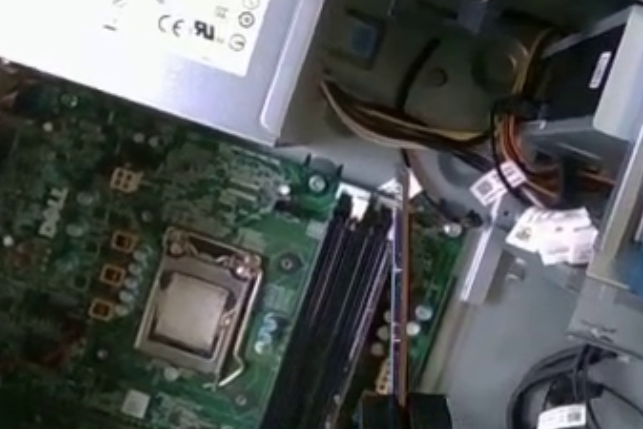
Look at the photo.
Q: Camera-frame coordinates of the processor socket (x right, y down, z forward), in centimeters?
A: (-7.4, 6.4, 38.0)
